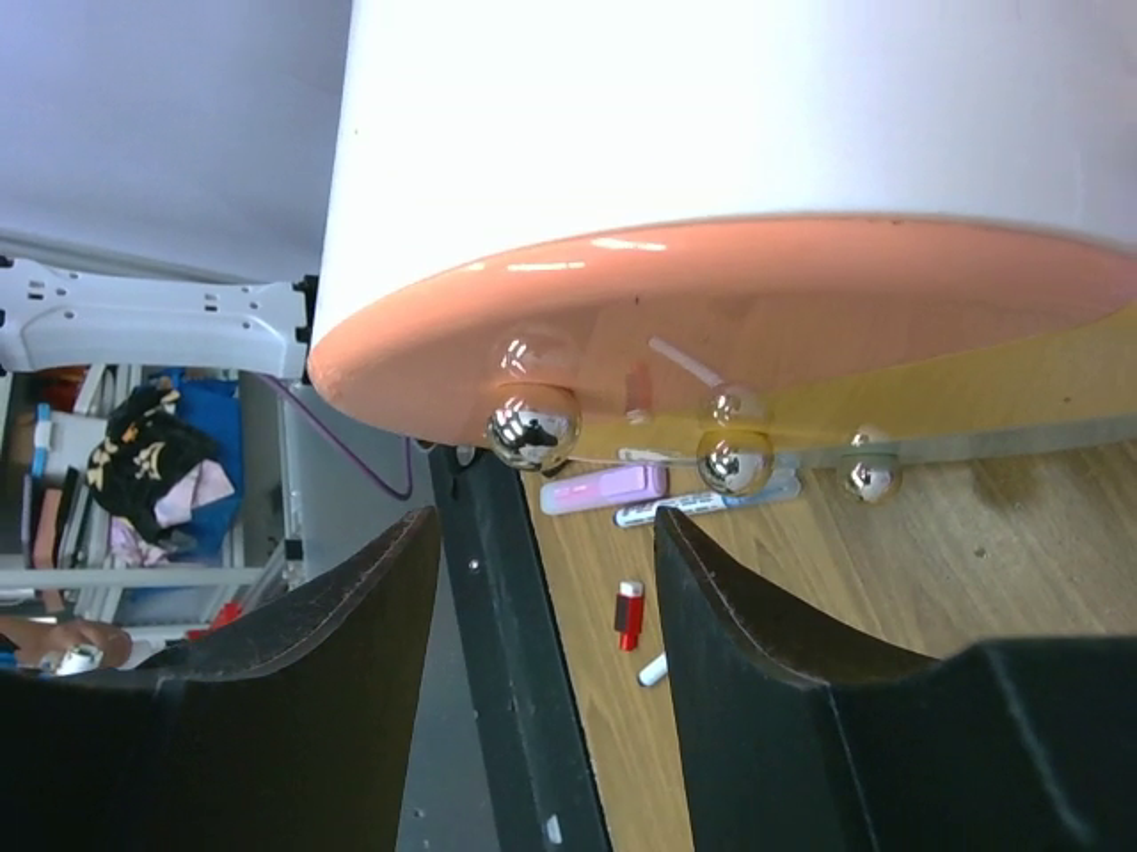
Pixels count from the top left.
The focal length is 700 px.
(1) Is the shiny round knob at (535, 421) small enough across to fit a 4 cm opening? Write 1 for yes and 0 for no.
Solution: 1
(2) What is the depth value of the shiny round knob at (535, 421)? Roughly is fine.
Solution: 16 cm
